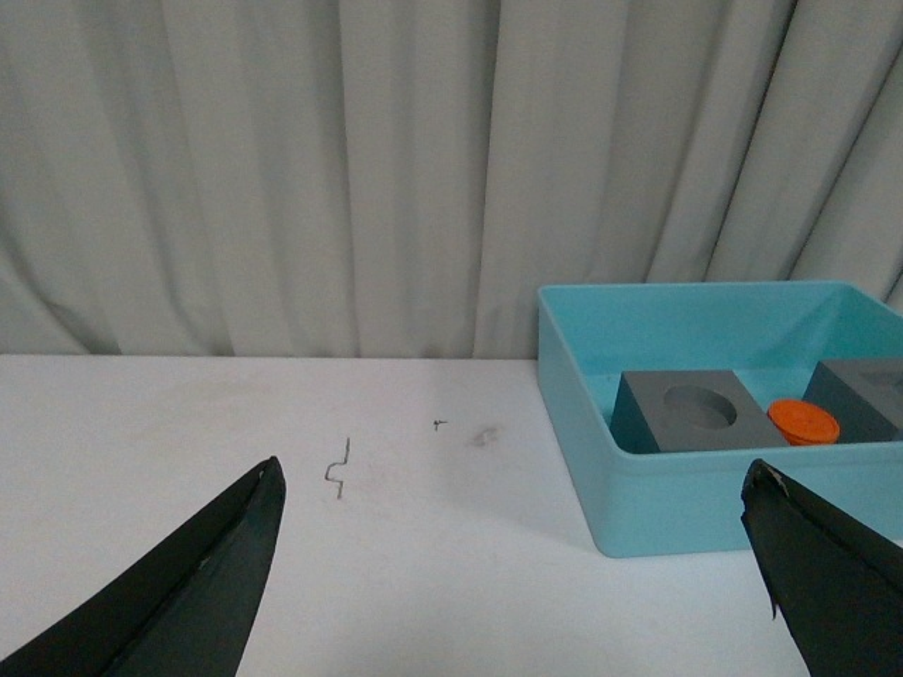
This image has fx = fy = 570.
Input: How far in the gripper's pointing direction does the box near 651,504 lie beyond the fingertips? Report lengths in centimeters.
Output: Close to 18.2 centimeters.
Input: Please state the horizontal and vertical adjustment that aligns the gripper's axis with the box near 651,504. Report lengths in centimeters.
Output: It's 11.9 centimeters to the right and 19.6 centimeters down.
